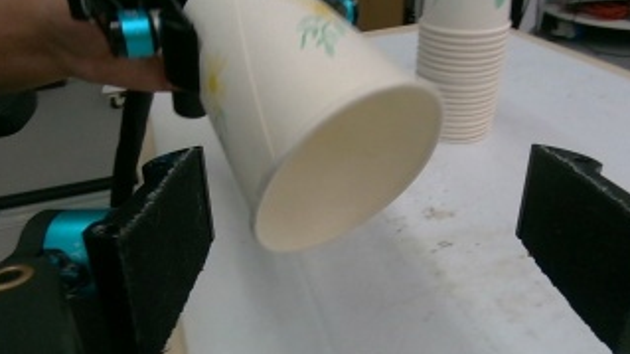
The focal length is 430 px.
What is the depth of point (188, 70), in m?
0.143
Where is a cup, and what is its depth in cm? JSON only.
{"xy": [326, 117], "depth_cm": 10.7}
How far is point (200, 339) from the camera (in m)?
0.225
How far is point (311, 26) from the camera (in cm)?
12.2
